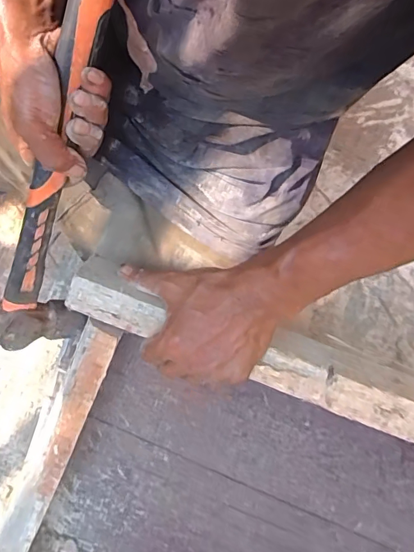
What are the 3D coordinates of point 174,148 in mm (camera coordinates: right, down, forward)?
(-34, -129, 410)

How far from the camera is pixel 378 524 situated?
0.561m

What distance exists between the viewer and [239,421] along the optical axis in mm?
529

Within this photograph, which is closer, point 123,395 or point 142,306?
point 142,306

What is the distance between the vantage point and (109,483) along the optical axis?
0.566m

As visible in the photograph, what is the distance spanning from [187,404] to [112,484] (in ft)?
0.466

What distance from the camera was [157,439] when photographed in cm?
54.1

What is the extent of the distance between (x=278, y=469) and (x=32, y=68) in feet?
1.572

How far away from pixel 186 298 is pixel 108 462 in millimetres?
264

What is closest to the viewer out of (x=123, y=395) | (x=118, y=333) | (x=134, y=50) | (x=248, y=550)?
(x=134, y=50)

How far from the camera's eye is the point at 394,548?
56.8 centimetres

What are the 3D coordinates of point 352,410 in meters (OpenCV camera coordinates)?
(0.121, 0.108, 0.453)

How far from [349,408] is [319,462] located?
11.6cm

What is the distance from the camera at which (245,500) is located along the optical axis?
55.7cm

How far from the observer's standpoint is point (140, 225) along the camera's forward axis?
1.486 ft

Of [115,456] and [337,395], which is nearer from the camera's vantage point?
[337,395]

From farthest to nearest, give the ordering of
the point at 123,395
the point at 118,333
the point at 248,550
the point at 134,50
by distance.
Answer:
the point at 248,550, the point at 123,395, the point at 118,333, the point at 134,50

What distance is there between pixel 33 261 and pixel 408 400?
352 millimetres

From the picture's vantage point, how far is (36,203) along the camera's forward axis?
34.9 cm

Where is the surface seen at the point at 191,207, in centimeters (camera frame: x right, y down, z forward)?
(-1.8, -7.3, 43.5)

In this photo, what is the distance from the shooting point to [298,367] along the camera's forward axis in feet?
1.455

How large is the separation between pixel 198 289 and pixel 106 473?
0.948 feet
